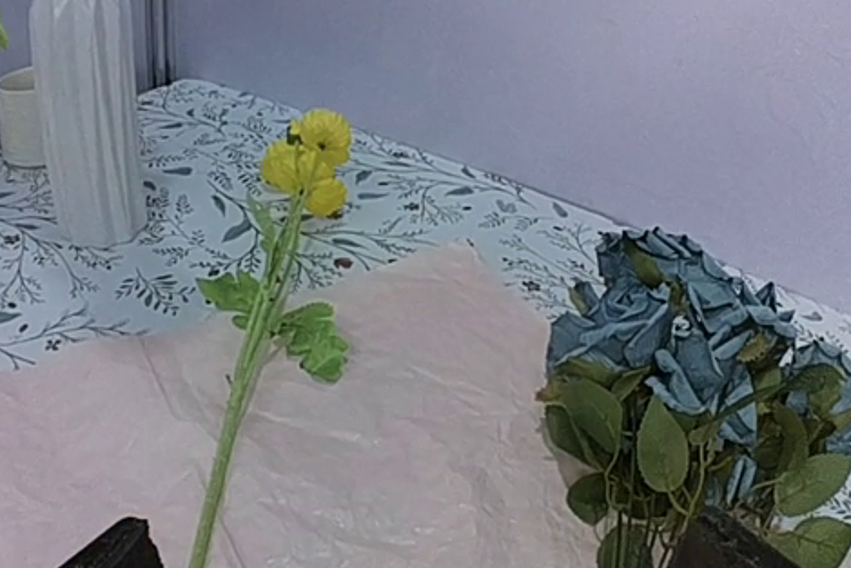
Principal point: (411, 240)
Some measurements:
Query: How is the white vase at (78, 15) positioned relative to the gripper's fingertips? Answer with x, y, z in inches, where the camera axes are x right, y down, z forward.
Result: (-9.0, -8.1, 10.6)
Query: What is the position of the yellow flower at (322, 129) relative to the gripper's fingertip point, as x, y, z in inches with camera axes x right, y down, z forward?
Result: (-2.8, -5.5, 15.2)
